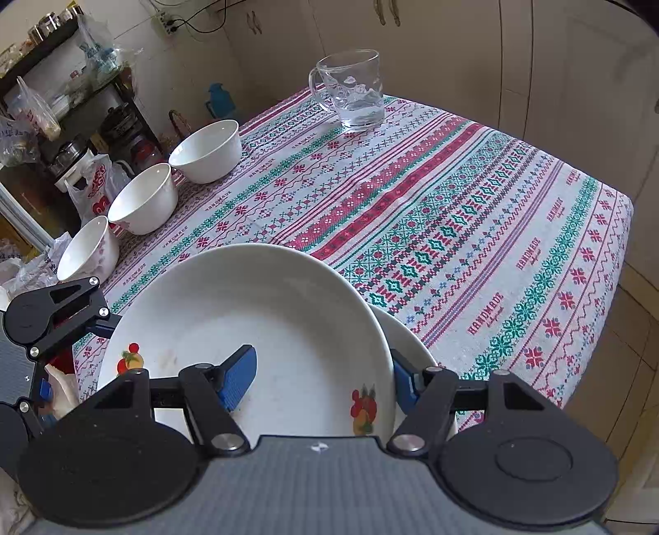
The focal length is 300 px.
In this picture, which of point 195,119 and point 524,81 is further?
point 195,119

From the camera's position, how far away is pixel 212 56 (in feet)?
4.49

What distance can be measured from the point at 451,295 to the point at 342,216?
0.13 metres

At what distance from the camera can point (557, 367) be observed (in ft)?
0.52

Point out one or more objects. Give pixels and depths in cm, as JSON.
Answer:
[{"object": "tablecloth", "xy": [433, 214], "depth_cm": 25.9}]

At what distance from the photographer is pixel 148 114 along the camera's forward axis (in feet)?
4.46

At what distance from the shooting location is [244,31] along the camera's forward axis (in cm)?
120.3

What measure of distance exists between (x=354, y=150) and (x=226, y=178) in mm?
176

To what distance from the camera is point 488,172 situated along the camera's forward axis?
0.892ft

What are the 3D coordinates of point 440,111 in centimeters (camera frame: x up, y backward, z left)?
(23.4, -34.9, -16.6)

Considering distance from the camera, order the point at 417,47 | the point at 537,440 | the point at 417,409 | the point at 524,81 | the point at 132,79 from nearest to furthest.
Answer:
1. the point at 537,440
2. the point at 417,409
3. the point at 524,81
4. the point at 417,47
5. the point at 132,79

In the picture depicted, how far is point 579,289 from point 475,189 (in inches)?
5.46

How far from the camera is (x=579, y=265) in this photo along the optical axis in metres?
0.19

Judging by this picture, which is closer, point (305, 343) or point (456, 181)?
point (305, 343)

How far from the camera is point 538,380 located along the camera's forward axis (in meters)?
0.16

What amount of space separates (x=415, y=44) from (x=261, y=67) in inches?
41.25

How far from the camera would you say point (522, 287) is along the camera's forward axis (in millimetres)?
199

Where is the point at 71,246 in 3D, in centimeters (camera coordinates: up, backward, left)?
(5.5, -34.8, 37.2)
